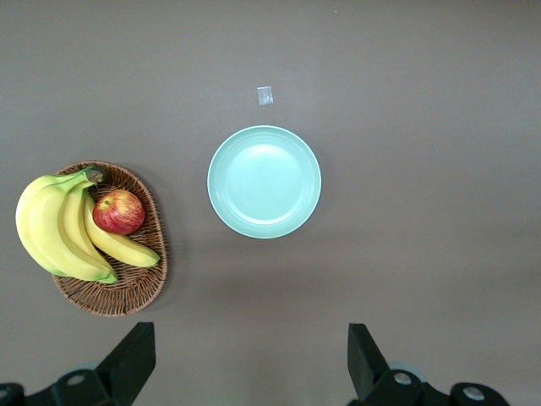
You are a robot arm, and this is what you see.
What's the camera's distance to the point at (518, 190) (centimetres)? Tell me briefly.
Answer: The point at (518, 190) is at a depth of 61.4 centimetres.
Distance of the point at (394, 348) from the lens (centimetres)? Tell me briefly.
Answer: The point at (394, 348) lies at roughly 64.9 centimetres from the camera.
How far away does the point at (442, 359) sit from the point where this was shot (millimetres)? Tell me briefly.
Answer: The z-distance from the camera to the point at (442, 359) is 655 millimetres.
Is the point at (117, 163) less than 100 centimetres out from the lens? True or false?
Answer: True.
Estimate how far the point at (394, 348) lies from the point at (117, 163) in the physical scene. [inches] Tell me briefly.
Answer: From the point at (117, 163) to the point at (394, 348) it is 25.1 inches.
